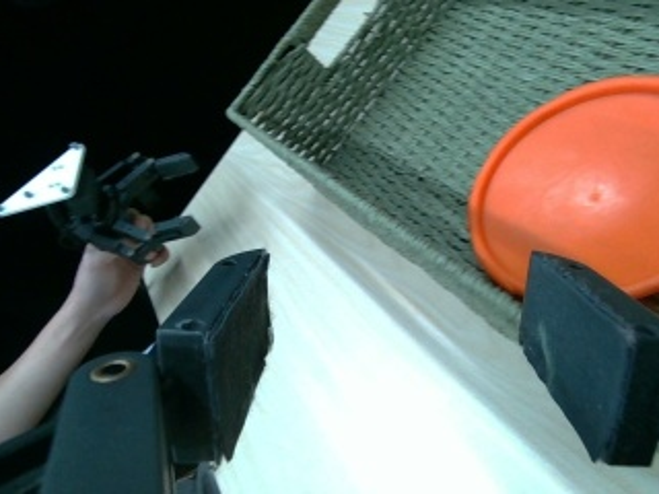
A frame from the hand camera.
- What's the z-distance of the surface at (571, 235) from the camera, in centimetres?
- Around 25.0 centimetres
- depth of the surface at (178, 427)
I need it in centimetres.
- Around 7.2 centimetres
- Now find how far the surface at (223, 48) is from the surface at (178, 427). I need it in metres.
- Around 1.189 metres
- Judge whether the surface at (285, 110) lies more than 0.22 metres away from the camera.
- Yes
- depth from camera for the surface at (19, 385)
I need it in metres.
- Around 0.514 metres
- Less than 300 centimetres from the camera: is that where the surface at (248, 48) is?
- Yes
